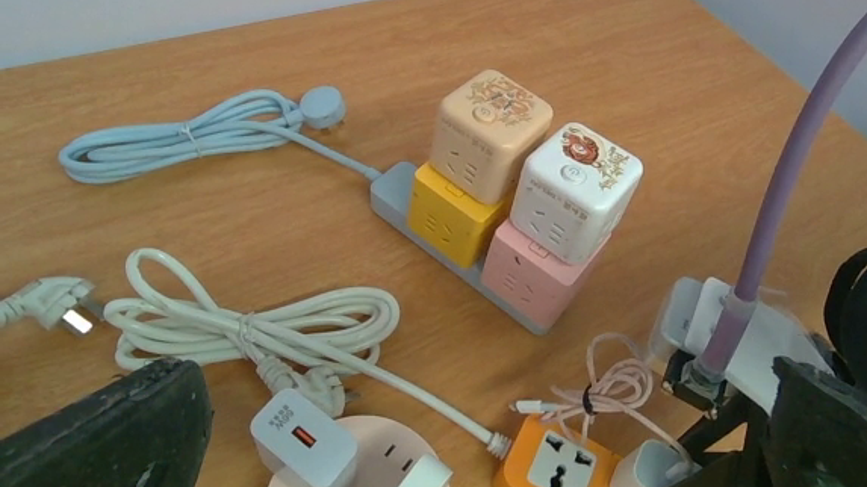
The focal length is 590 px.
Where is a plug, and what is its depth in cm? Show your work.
Location: (55, 301)
Endpoints: (51, 277), (51, 327)
Span in the image = 327 − 277 = 50 px
Physical span ≈ 3.0 cm
Depth = focal length × physical span ÷ span in the image = 590 × 3.0 ÷ 50 = 35.4 cm
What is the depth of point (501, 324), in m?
0.430
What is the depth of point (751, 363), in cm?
22.7
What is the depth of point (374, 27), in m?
0.631
